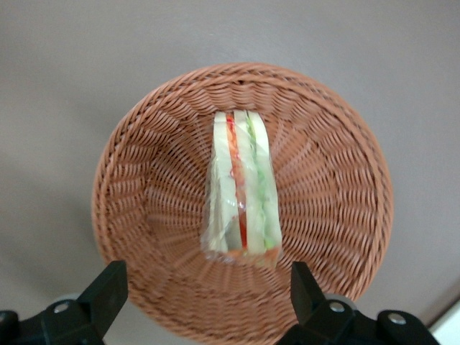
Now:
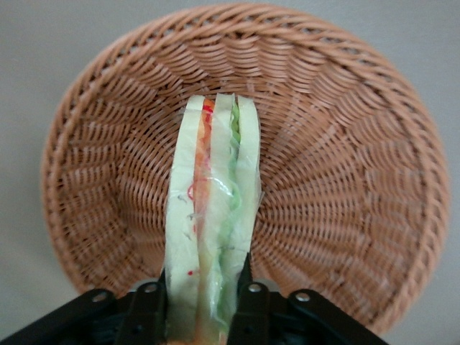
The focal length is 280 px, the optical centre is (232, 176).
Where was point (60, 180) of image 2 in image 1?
[108, 189]
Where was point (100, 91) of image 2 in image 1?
[143, 122]
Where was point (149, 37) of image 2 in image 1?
[180, 85]
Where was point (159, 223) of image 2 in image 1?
[180, 224]
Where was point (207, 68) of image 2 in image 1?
[217, 104]
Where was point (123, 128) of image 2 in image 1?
[152, 150]
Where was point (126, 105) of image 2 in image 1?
[157, 132]
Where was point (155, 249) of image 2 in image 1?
[175, 246]
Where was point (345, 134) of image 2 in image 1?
[318, 147]
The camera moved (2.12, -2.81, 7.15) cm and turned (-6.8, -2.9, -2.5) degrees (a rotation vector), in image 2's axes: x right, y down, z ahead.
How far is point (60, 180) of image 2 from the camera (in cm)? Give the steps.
In image 1: (108, 189)
Lens distortion: small
Without the rotation = (108, 189) rotated by (6.8, 2.9, 2.5) degrees = (125, 151)
Parallax in x = 125 − 60 = 65 px
Pixels from centre = 125 − 232 = -107 px
Depth = (focal length × move right − pixels from centre × move ahead) / parallax = (280 × 2.12 − (-107) × 7.15) / 65 = (593.6 − (-765.05)) / 65 = 1358.65 / 65 = 20.9 cm
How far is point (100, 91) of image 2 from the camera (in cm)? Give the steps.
In image 1: (143, 122)
Lens distortion: small
Without the rotation = (143, 122) rotated by (6.8, 2.9, 2.5) degrees = (159, 84)
Parallax in x = 159 − 100 = 59 px
Pixels from centre = 159 − 232 = -73 px
Depth = (focal length × move right − pixels from centre × move ahead) / parallax = (280 × 2.12 − (-73) × 7.15) / 59 = (593.6 − (-521.95)) / 59 = 1115.55 / 59 = 18.9 cm
